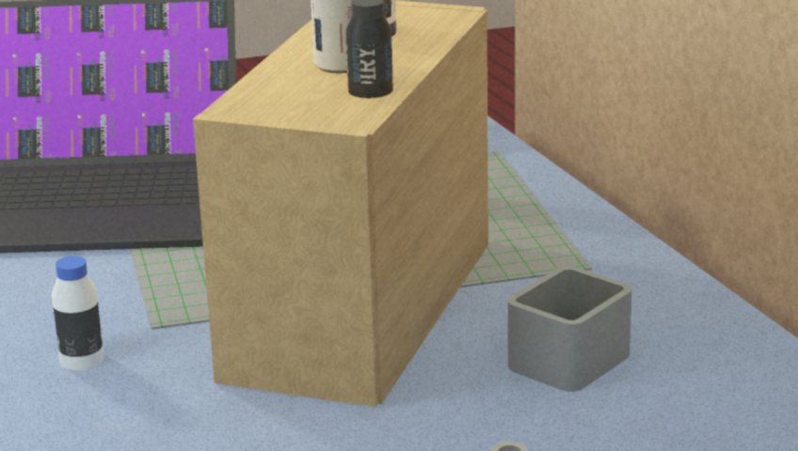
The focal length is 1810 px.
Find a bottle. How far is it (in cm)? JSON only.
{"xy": [369, 51], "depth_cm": 167.0}
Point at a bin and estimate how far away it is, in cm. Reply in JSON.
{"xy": [566, 341], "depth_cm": 171.7}
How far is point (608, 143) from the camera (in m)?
2.513
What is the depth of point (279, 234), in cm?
167.2
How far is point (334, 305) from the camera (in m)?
1.685
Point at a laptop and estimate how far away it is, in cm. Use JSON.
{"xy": [106, 119], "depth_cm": 226.0}
